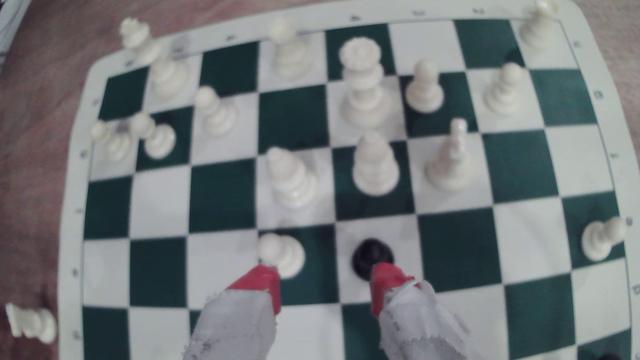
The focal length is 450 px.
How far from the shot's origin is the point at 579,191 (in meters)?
0.190

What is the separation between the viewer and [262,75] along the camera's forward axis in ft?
0.790

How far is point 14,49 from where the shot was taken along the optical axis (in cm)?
31.6

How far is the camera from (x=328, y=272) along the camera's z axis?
198mm

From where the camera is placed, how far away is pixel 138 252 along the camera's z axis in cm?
21.6

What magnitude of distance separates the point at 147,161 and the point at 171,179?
0.021 m

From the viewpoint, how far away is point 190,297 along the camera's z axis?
203 millimetres

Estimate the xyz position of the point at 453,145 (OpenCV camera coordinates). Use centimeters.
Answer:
(5.3, -1.4, 16.9)

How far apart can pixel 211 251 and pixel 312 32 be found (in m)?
0.136

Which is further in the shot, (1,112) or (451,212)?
(1,112)

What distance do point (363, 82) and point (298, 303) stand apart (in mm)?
102

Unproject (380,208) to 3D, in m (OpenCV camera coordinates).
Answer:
(0.028, 0.013, 0.204)

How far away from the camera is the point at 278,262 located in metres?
0.180

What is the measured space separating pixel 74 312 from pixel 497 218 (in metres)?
0.237

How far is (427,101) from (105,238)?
189mm

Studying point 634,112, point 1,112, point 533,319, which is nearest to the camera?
point 533,319

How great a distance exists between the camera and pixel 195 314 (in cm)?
20.0

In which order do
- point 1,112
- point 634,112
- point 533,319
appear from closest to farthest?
point 533,319, point 634,112, point 1,112

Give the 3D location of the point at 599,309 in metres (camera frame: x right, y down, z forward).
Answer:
(0.137, 0.063, 0.168)

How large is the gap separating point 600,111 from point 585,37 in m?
0.056

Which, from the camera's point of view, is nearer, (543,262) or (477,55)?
(543,262)

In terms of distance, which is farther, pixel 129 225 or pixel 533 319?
pixel 129 225

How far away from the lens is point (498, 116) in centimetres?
21.0
